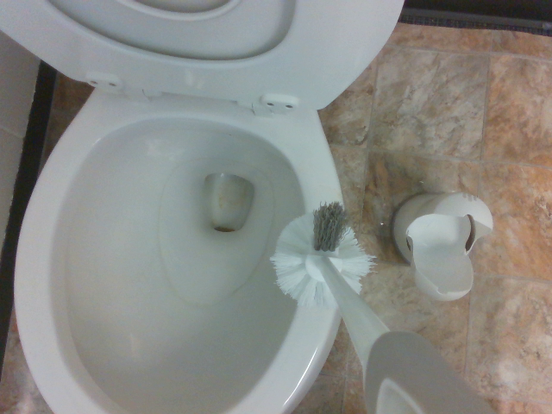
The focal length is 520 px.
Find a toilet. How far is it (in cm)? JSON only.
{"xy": [152, 310], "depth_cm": 69.0}
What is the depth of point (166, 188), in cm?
73.5
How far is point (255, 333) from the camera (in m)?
0.635
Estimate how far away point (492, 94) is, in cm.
95.0
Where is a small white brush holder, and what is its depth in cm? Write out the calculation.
Position in the image: (437, 228)
Edges: (420, 287), (453, 193)
Size in the image = √((453 − 420)² + (287 − 193)²) = 100 px
Actual size ≈ 14.5 cm
Distance = focal length × actual size ÷ size in the image = 520 × 14.5 ÷ 100 = 75.4 cm
